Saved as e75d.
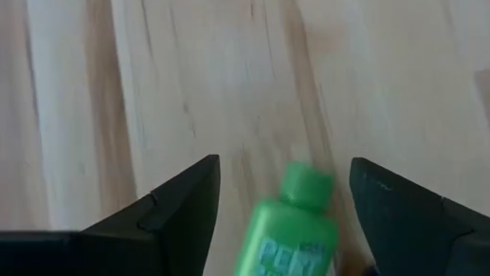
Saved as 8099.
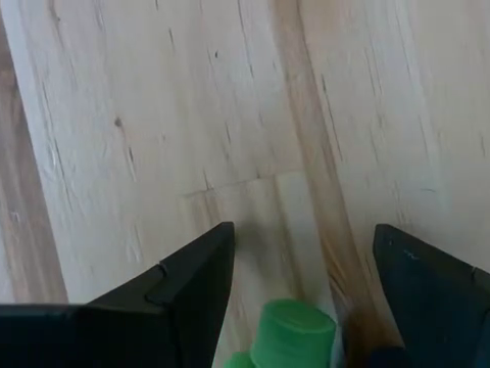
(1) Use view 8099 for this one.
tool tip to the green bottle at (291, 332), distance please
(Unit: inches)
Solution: 1.1 inches
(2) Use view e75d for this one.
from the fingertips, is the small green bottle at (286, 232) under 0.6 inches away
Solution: No
